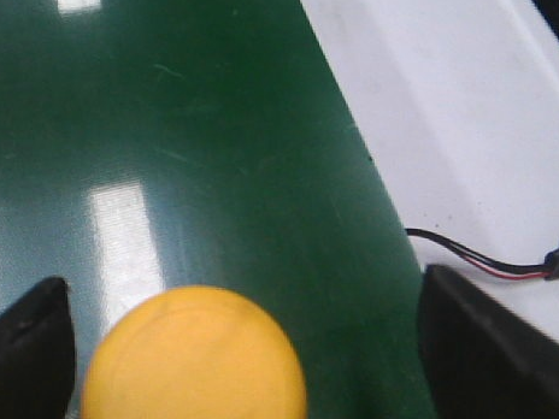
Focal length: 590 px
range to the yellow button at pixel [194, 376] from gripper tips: 1.7 centimetres
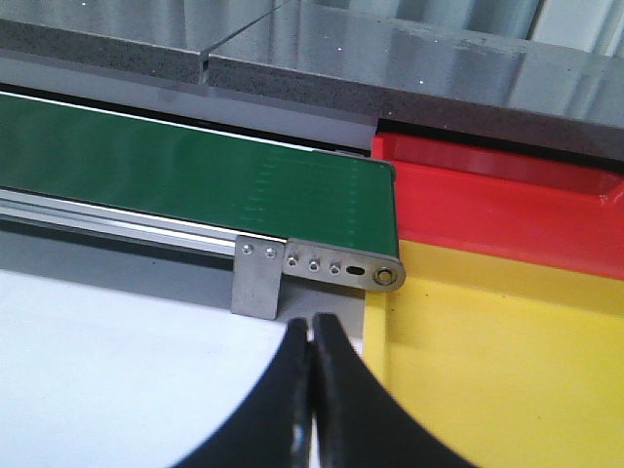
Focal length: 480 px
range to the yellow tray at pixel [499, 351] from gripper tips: 28.0 centimetres
